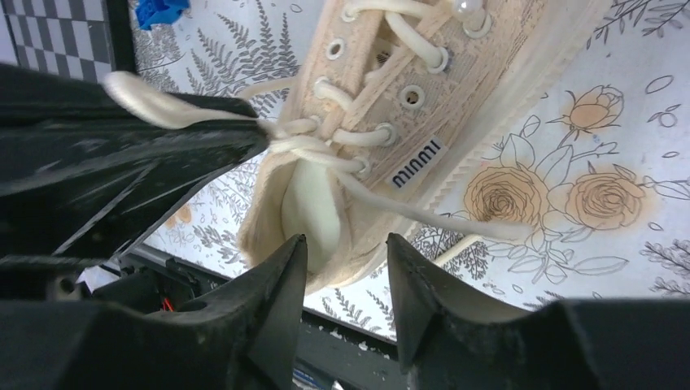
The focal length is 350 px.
Query: What advance is still needed to bring the fingertips level with the shoe in millimeters?
Result: About 32 mm
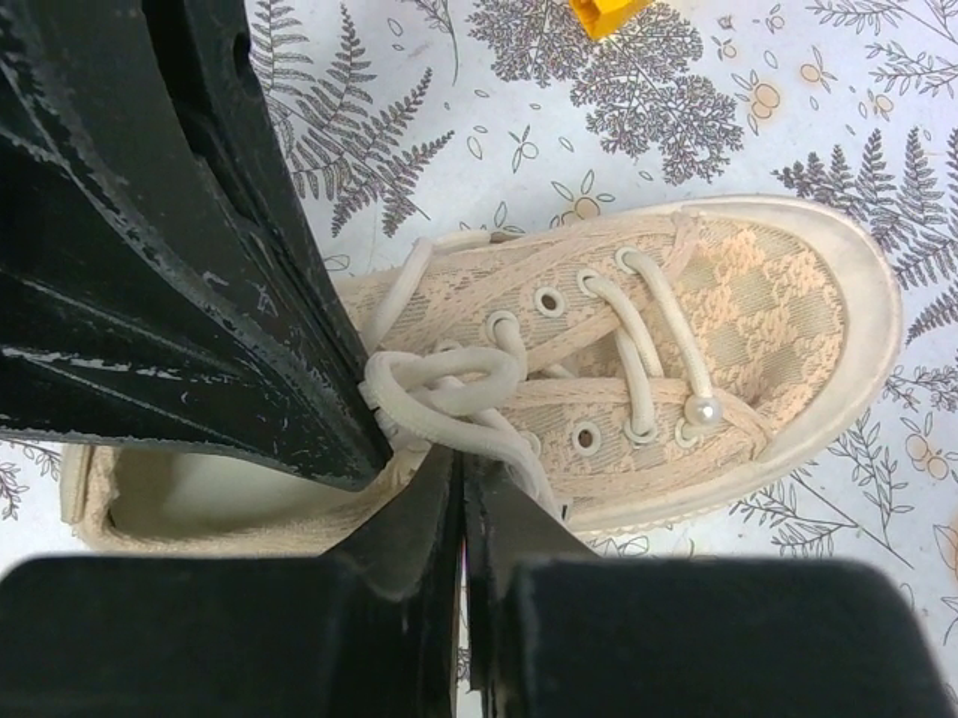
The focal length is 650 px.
Query: What advance is still needed to bring the fingertips level with the shoe in millimeters?
Result: About 33 mm
